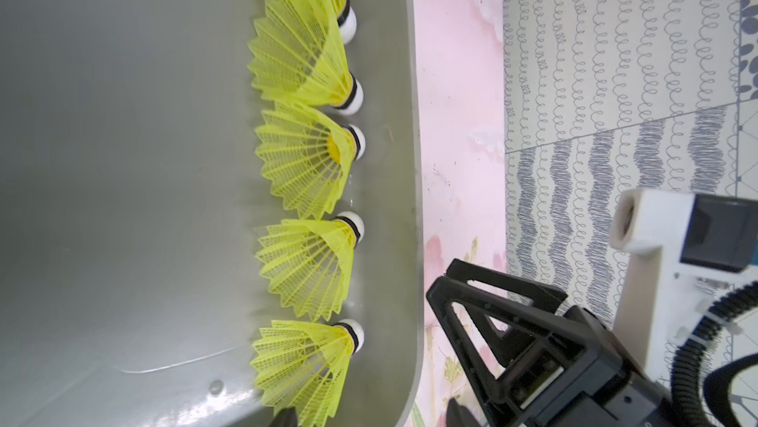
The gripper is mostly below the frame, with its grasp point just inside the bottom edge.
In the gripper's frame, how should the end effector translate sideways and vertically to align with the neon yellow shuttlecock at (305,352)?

4.8 centimetres left, then 6.9 centimetres down

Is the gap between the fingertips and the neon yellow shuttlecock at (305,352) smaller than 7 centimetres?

no

